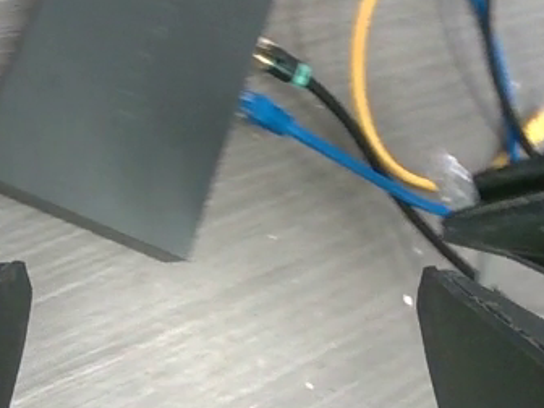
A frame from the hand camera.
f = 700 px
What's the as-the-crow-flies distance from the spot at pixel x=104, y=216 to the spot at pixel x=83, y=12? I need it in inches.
3.4 inches or so.
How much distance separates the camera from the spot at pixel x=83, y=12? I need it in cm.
Roughly 28.9 centimetres from the viewpoint.
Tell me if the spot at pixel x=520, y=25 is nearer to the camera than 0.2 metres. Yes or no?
no
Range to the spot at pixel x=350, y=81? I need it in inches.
The camera is 15.6 inches from the spot at pixel x=350, y=81.
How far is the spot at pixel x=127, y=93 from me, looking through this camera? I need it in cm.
Close to 29.7 centimetres.
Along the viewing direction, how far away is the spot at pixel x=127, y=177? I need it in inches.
Close to 11.5 inches.
